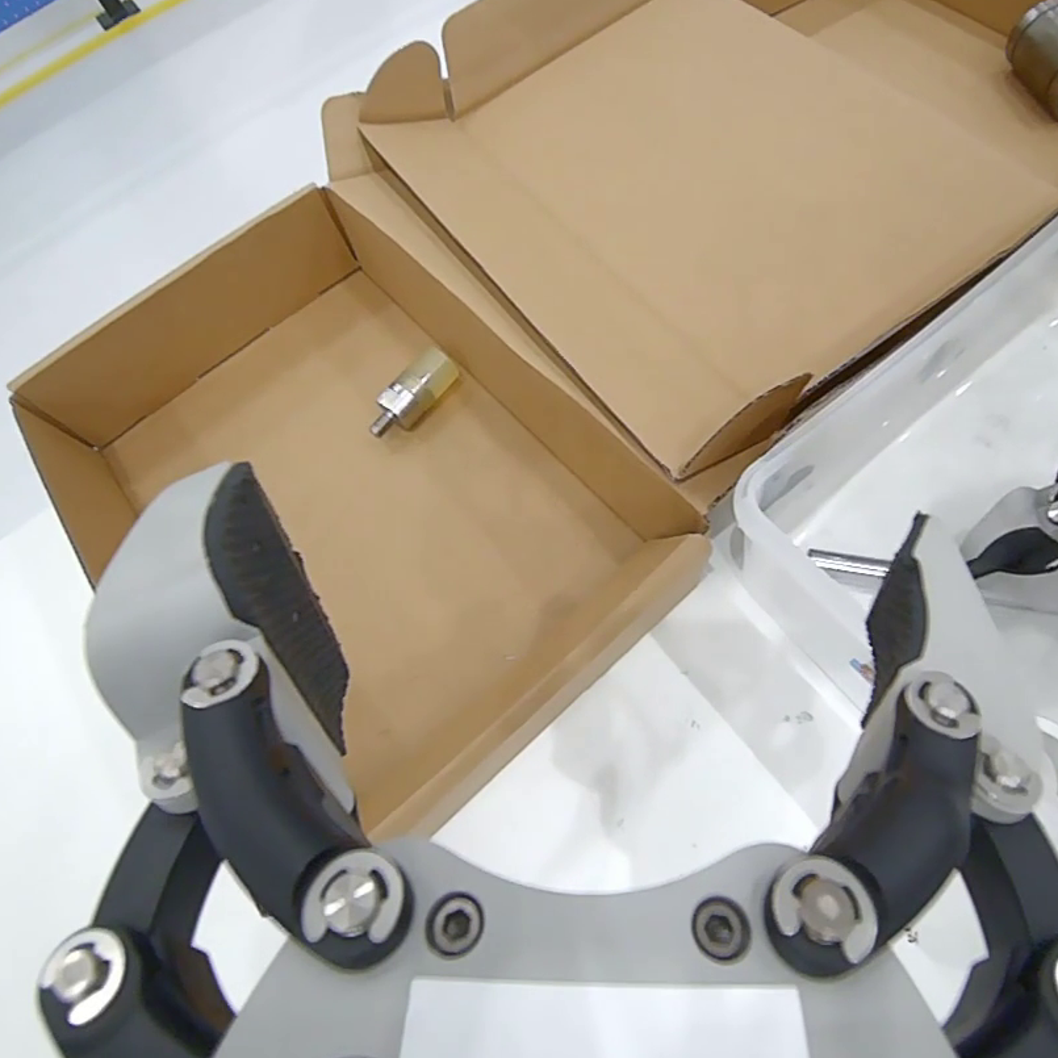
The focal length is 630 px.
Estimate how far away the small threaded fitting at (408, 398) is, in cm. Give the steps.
Actual span ≈ 6.1 cm
Edge pixels: (373, 435), (449, 358)
Apparent span = √((449 − 373)² + (435 − 358)²) = 108 px
Depth = focal length × actual span ÷ apparent span = 630 × 6.1 ÷ 108 = 35.6 cm
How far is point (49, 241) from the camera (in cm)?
155.4
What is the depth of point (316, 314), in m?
0.415
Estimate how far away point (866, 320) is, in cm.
30.8
